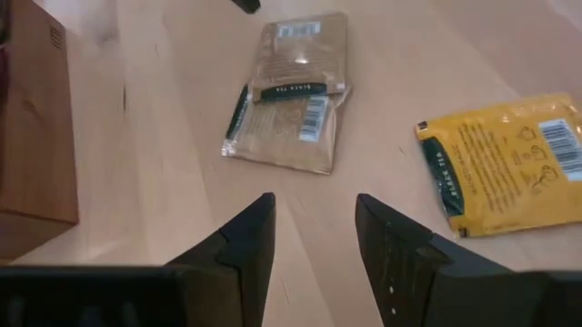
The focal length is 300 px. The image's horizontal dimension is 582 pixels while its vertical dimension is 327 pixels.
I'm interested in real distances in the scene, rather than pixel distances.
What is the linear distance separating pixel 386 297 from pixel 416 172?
0.093 meters

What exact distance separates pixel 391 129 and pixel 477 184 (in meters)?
0.053

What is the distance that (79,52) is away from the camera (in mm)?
295

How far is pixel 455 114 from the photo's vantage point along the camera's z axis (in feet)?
0.524

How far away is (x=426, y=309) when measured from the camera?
0.062 metres

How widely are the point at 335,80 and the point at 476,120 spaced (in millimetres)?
84

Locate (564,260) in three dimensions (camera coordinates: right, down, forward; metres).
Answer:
(0.119, 0.042, 0.127)

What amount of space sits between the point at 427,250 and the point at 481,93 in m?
0.138

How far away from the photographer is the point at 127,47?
0.902 ft

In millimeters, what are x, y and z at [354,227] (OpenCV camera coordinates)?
(34, 34, 157)

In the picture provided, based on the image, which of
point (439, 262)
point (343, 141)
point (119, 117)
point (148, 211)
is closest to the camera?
point (439, 262)

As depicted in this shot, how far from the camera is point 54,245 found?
0.211 metres

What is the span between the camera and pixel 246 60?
0.225 m

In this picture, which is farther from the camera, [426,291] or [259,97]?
[259,97]

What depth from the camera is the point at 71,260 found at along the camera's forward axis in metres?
0.202

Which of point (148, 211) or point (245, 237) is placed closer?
point (245, 237)

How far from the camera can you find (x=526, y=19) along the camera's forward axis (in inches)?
6.79
